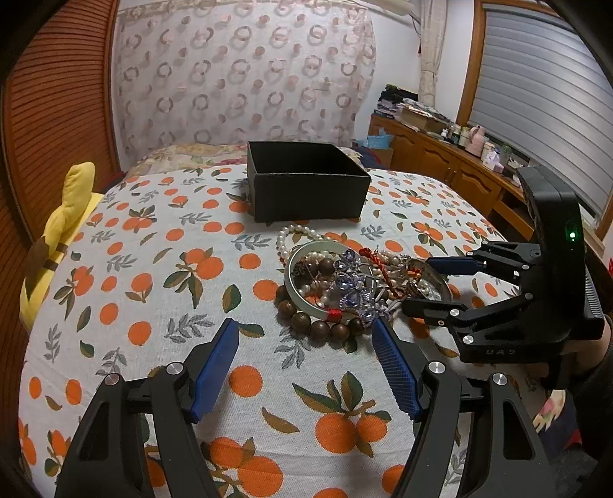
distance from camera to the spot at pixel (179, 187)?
Approximately 1.0 ft.
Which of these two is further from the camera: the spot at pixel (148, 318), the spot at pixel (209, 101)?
My answer is the spot at pixel (209, 101).
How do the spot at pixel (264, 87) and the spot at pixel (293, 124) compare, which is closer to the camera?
The nearer one is the spot at pixel (264, 87).
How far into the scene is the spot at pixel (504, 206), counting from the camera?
The camera is 3.2 ft from the spot at pixel (504, 206).
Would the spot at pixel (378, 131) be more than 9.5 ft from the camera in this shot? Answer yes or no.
No
